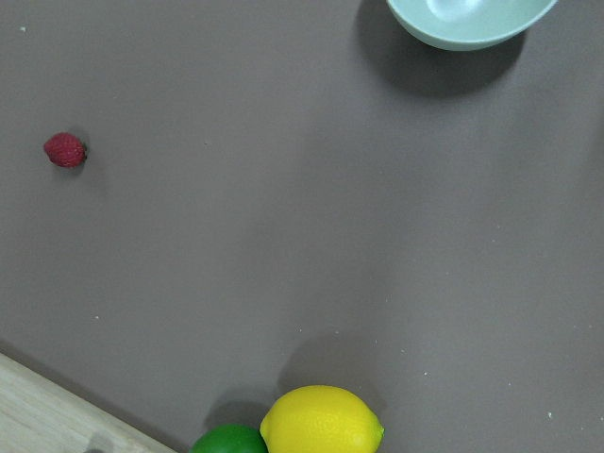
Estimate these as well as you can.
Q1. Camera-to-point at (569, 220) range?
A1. 0.340 metres.

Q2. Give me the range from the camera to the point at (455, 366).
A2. 0.351 metres.

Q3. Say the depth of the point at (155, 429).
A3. 0.392 metres.

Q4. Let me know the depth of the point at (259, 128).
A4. 0.382 metres.

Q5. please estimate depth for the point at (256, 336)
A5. 0.379 metres.

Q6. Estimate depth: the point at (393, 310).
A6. 0.360 metres.

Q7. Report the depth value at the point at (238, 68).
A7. 0.387 metres.

